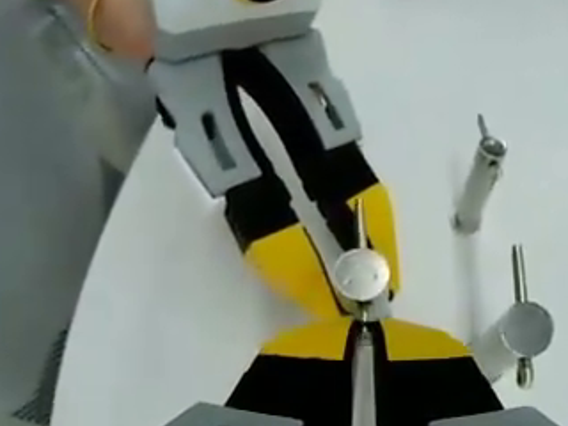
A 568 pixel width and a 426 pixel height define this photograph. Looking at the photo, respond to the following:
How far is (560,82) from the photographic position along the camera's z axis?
23.9 cm

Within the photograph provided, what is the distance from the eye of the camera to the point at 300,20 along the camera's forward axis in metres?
0.13

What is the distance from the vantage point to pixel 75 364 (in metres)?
0.18

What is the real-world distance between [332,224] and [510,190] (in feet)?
0.40

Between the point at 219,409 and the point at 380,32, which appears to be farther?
the point at 380,32

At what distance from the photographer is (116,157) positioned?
0.29m

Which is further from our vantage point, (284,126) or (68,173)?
(68,173)

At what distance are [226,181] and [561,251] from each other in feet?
0.59

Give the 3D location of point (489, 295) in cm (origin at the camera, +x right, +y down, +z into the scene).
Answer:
(10.1, 4.5, 16.7)

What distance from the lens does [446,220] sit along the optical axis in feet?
0.65

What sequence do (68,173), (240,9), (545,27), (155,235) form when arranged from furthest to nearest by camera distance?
(545,27) > (68,173) > (155,235) > (240,9)

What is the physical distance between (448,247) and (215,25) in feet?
0.51

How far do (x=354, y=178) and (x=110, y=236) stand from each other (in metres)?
0.17

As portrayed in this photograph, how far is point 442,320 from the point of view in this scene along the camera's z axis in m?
0.17

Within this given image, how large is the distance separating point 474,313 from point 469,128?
0.13 m

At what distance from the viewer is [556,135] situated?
21.2 centimetres

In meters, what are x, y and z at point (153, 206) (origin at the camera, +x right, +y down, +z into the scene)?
(-0.087, -0.002, 0.240)

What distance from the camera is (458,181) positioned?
20.9cm

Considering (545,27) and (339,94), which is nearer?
(339,94)

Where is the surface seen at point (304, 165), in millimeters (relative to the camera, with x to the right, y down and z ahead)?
(9, -21, 169)

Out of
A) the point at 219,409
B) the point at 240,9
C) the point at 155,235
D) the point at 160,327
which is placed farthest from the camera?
the point at 155,235

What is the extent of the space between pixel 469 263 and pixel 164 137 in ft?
0.75

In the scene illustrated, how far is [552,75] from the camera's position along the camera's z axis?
24.6 cm
